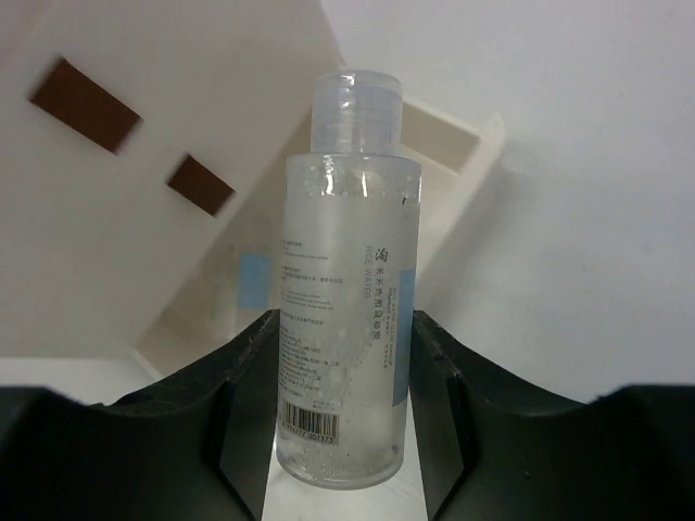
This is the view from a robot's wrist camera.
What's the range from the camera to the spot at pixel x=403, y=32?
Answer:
About 0.376 meters from the camera.
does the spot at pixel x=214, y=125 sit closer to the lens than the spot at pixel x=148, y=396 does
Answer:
no
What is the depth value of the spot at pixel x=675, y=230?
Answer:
Depth: 0.275 meters.
